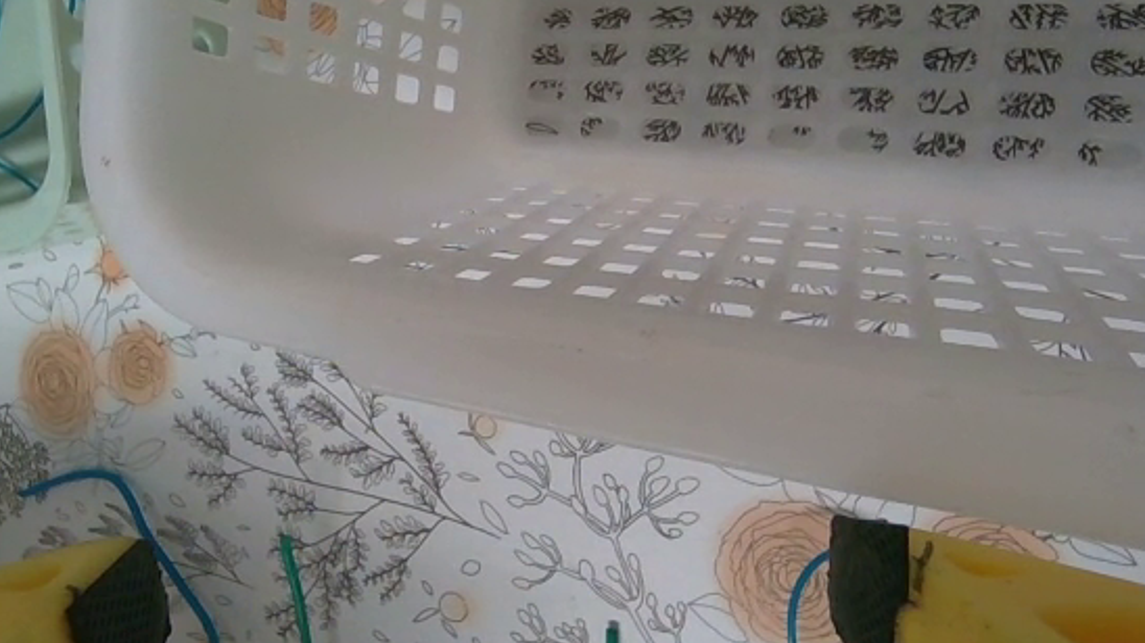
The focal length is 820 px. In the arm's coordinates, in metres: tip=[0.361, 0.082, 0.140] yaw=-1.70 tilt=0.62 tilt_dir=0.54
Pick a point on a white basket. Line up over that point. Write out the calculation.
White basket: pixel (655, 324)
Going straight down, the gripper lands at: (697, 413)
Gap right in the picture ≈ 0.013 m (as if seen from straight overhead; perspective puts the point's pixel left of the landing spot)
Gap up in the picture ≈ 0.027 m
Picture right, in the arm's axes = (cos(yaw), sin(yaw)) = (cos(-1.70), sin(-1.70)) = (-0.129, -0.992)
Picture up, in the arm's axes = (-sin(yaw), cos(yaw)) = (0.992, -0.129)
Move = gap right · picture right + gap up · picture up = 0.013 · (-0.129, -0.992) + 0.027 · (0.992, -0.129) = (0.025, -0.016) m
Goal = tip + move = (0.361, 0.082) + (0.025, -0.016) = (0.386, 0.066) m
Length of the move = √(0.025² + (-0.016)²) = 0.030 m
Lined up to begin with (within 0.02 m)? 0.030 ≥ 0.02, so no
